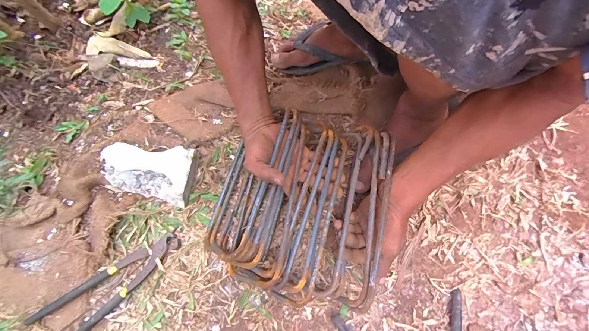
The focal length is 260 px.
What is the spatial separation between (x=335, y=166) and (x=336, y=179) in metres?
0.025

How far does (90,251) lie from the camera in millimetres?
389

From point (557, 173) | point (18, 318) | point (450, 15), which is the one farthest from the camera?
point (557, 173)

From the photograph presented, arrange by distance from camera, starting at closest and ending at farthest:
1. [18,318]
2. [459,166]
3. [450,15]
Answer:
[450,15], [459,166], [18,318]

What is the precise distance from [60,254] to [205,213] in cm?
21.4

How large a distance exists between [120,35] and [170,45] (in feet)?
0.388

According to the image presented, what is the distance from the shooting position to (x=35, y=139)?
0.471m

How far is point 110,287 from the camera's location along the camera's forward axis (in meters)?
0.387

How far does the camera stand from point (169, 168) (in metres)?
0.423

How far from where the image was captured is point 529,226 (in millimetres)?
419

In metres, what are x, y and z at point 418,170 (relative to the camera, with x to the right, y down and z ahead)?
(0.157, 0.006, 0.325)

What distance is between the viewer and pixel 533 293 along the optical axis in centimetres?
39.7

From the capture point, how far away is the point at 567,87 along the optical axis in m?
0.242

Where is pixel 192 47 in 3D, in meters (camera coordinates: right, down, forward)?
(-0.221, -0.256, 0.558)

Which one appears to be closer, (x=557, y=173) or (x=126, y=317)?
(x=126, y=317)

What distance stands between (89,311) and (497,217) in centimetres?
64.5

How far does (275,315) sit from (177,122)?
37.2 centimetres

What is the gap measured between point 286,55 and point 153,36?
0.991 feet

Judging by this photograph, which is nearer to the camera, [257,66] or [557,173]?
[257,66]

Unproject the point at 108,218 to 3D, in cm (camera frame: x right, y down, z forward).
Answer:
(-29.0, 8.3, 40.0)

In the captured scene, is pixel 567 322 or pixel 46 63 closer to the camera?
pixel 567 322

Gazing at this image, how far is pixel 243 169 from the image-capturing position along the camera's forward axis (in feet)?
1.510

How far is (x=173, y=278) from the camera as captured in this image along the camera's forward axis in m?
0.395
